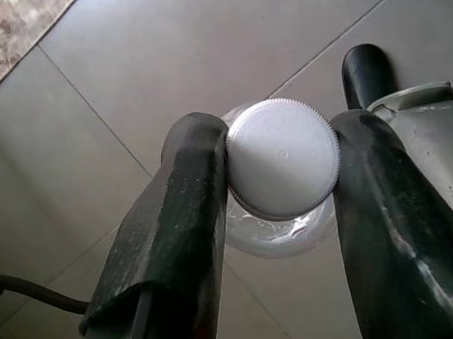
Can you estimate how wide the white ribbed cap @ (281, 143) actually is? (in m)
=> 0.024
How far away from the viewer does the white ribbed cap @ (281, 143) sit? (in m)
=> 0.087
